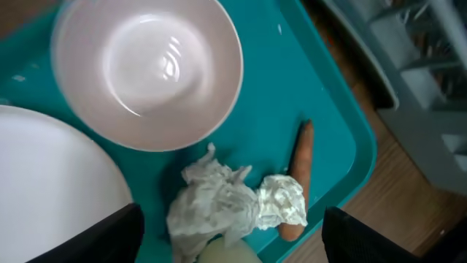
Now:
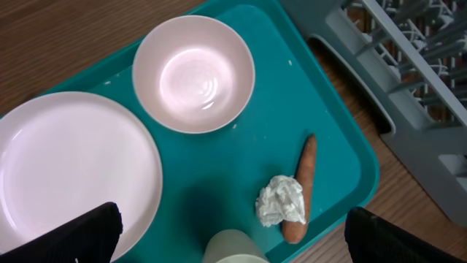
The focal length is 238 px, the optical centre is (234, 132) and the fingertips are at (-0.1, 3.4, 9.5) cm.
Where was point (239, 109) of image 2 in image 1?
[226, 110]
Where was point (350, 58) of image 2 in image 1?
[360, 24]
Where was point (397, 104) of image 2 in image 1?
[408, 83]
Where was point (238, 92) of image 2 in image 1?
[221, 80]
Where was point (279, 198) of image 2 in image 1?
[277, 201]
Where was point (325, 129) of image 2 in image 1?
[322, 111]
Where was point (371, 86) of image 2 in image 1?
[380, 61]
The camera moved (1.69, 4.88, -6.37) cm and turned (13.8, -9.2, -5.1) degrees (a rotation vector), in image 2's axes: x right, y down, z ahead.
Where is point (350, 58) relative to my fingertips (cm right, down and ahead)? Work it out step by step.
In image 1: (360, 24)
Lens distortion: small
Without the rotation = (360, 24) rotated by (-13.8, 9.2, 5.1) degrees = (409, 93)
Disparity in x = 409 - 350 = 59 px
Pixels from centre = 409 - 234 = 175 px
Depth = (focal length × move right - pixels from centre × move ahead) / disparity = (238 × 1.69 - 175 × (-6.37)) / 59 = (402.22 - (-1114.75)) / 59 = 1516.97 / 59 = 25.7 cm
Right of the camera ≈ 12.6 cm
Down from the camera ≈ -8.1 cm
Offset = (right, down, depth) - fingertips = (12.6, -8.1, 25.7) - (-0.1, 3.4, 9.5) = (12.7, -11.5, 16.2) cm
Between the fingers? no
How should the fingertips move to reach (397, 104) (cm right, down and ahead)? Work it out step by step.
In image 1: (408, 83)
Lens distortion: small
Without the rotation = (408, 83) rotated by (-13.8, 9.2, 5.1) degrees = (474, 158)
Disparity in x = 474 - 397 = 77 px
Pixels from centre = 474 - 234 = 240 px
Depth = (focal length × move right - pixels from centre × move ahead) / disparity = (238 × 1.69 - 240 × (-6.37)) / 77 = (402.22 - (-1528.8)) / 77 = 1931.02 / 77 = 25.1 cm
Right of the camera ≈ 17.4 cm
Down from the camera ≈ -2.9 cm
Offset = (right, down, depth) - fingertips = (17.4, -2.9, 25.1) - (-0.1, 3.4, 9.5) = (17.5, -6.3, 15.6) cm
Between the fingers? no
